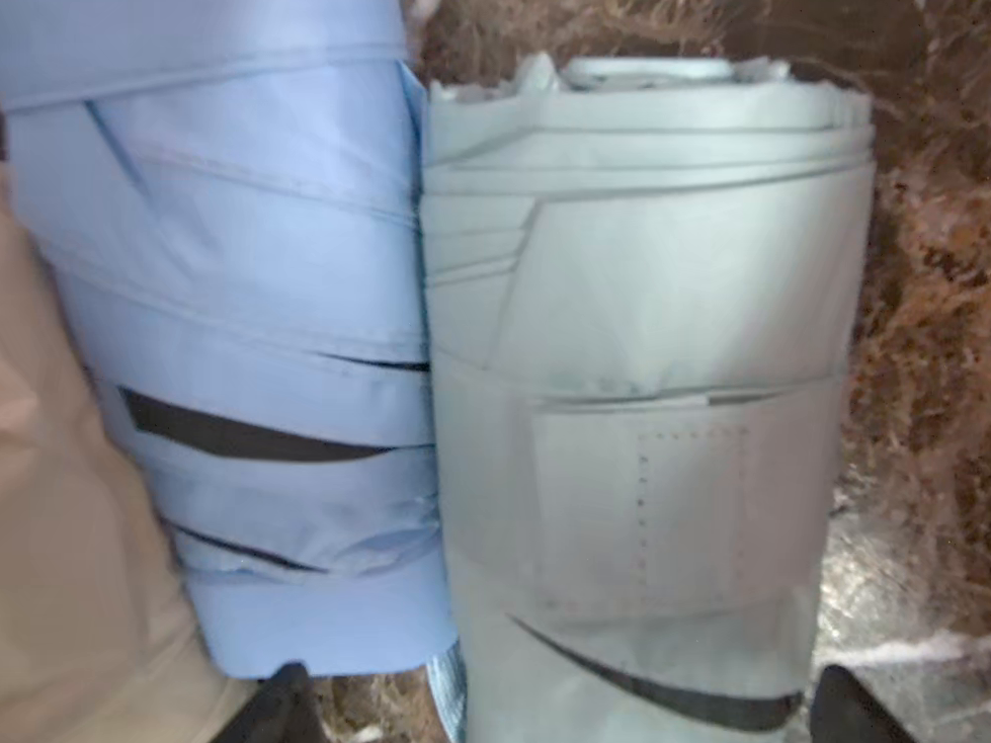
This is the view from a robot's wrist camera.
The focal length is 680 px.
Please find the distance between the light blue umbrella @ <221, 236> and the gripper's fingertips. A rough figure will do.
The gap is 8 centimeters.
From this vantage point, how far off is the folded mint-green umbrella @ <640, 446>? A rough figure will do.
I'd estimate 9 centimeters.
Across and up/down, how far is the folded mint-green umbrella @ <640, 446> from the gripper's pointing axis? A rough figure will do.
Move 1 centimeter to the right and 3 centimeters up.
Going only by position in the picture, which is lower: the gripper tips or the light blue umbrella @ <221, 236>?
The gripper tips are lower in the picture.
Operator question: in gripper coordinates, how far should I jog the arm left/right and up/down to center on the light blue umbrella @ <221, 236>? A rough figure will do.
The in-plane displacement from the gripper axis to the light blue umbrella @ <221, 236> amounts to 5 centimeters left and 5 centimeters up.
